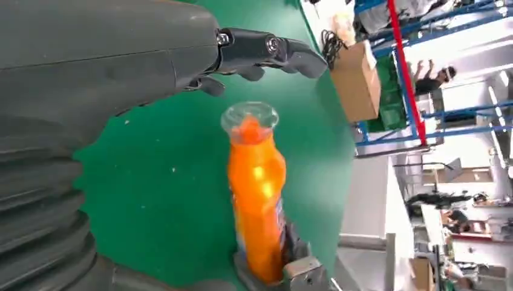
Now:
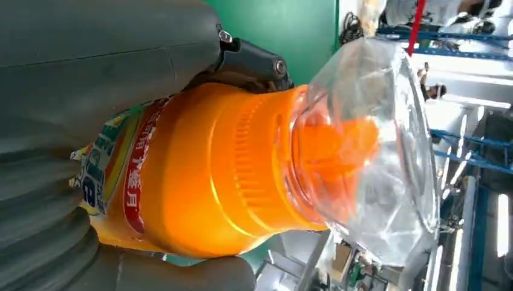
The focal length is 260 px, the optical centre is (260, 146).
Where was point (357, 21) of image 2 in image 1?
[333, 34]
